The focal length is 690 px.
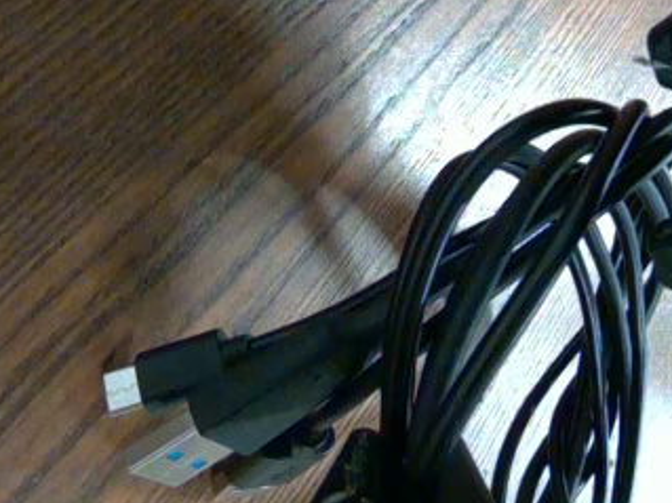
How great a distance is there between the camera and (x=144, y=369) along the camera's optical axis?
0.13 metres

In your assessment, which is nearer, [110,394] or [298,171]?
[110,394]

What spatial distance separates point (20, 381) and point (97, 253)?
0.03 metres

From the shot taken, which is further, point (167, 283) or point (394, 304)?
point (167, 283)

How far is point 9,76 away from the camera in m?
0.12

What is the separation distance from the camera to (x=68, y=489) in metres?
0.13

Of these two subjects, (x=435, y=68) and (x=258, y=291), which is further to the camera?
(x=435, y=68)

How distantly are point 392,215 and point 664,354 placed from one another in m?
0.14

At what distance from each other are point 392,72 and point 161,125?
58mm

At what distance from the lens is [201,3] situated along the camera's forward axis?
0.444 feet

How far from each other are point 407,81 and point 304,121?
3.1 centimetres

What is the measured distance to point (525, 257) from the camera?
105mm

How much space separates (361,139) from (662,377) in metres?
0.16

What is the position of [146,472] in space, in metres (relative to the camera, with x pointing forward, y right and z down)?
(0.133, -0.034, 0.041)

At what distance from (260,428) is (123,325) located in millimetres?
32

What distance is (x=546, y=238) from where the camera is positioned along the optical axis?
0.339 ft

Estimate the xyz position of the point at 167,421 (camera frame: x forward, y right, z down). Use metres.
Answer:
(0.135, -0.031, 0.032)

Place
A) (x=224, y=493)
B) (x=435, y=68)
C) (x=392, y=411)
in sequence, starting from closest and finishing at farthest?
(x=392, y=411) → (x=224, y=493) → (x=435, y=68)

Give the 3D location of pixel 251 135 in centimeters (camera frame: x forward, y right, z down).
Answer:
(14.3, -1.7, -2.4)

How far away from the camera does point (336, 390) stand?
122mm

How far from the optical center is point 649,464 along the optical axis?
0.24 m

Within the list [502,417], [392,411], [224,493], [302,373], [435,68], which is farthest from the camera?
[502,417]

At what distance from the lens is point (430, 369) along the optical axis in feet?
0.30
